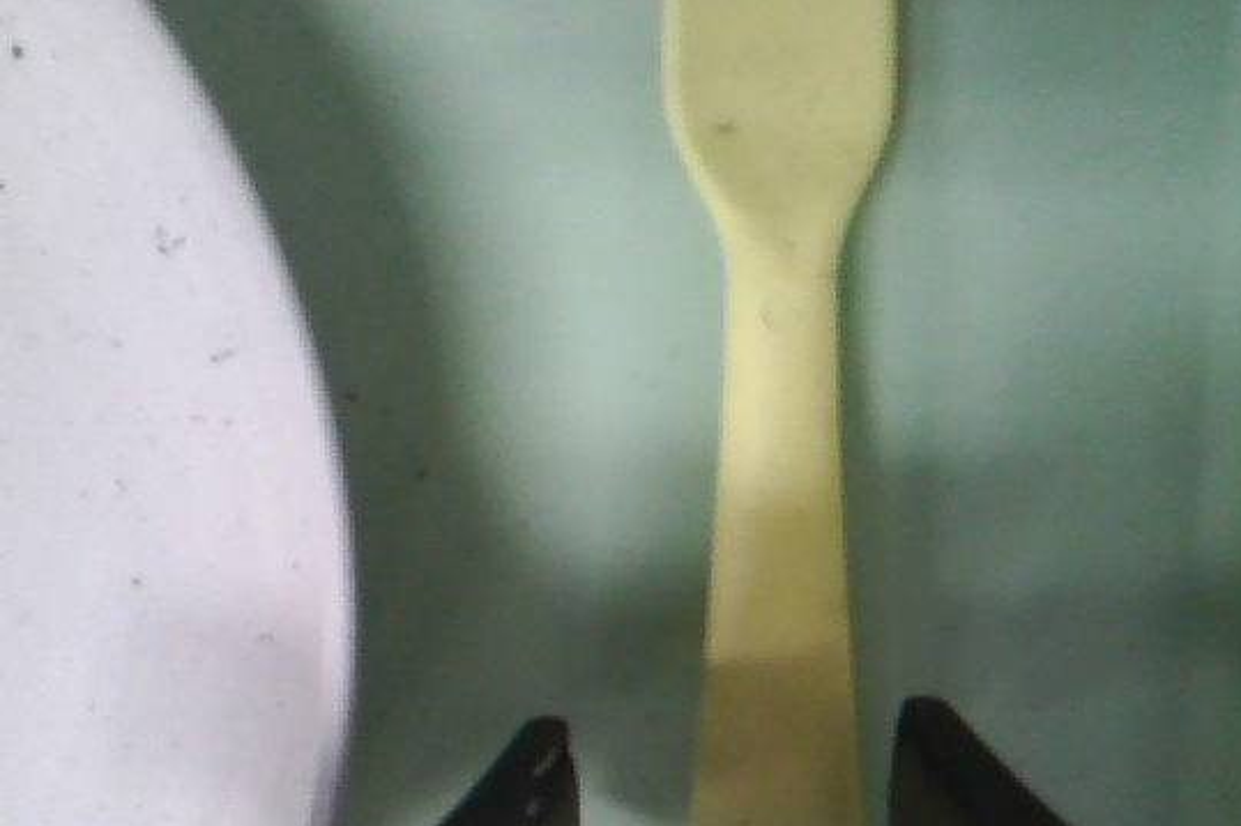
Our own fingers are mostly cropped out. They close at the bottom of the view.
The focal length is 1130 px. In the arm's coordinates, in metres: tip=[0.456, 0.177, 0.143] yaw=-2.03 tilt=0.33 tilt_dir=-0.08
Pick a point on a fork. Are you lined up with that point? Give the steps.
Fork: pixel (779, 537)
Where the gripper would land: (770, 764)
Offset right in the image ≈ 0.002 m
Offset up in the image ≈ 0.025 m
Image right, in the arm's axes = (cos(yaw), sin(yaw)) = (cos(-2.03), sin(-2.03)) = (-0.443, -0.896)
Image up, in the arm's axes = (-sin(yaw), cos(yaw)) = (0.896, -0.443)
Move = offset right · image right + offset up · image up = 0.002 · (-0.443, -0.896) + 0.025 · (0.896, -0.443) = (0.022, -0.013) m
Target = tip + move = (0.456, 0.177) + (0.022, -0.013) = (0.478, 0.164) m
Length of the move = √(0.022² + (-0.013)²) = 0.026 m
Lined up (within 0.02 m)? 0.026 ≥ 0.02, so no
